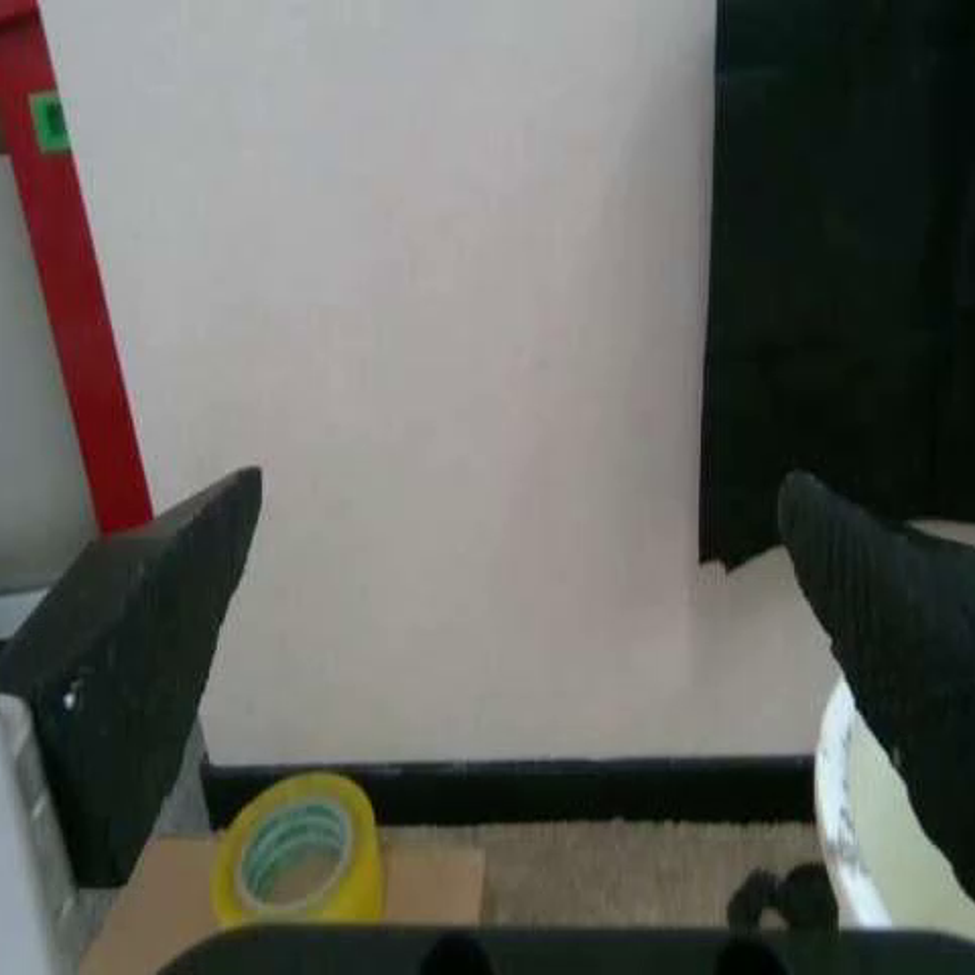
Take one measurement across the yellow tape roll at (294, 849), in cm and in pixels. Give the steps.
Physical size ≈ 12.7 cm
Endpoints: (218, 853), (379, 846)
Size in pixels = √((379 - 218)² + (853 - 846)²) = 161 px
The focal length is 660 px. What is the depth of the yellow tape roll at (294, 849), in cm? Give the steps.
Depth = focal length · physical size / size in pixels = 660 · 12.7 / 161 = 52.1 cm
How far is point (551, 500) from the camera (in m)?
0.509
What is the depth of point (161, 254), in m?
0.505
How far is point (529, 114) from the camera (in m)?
0.440
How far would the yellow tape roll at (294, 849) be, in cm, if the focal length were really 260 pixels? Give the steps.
Depth = focal length · physical size / size in pixels = 260 · 12.7 / 161 = 20.5 cm
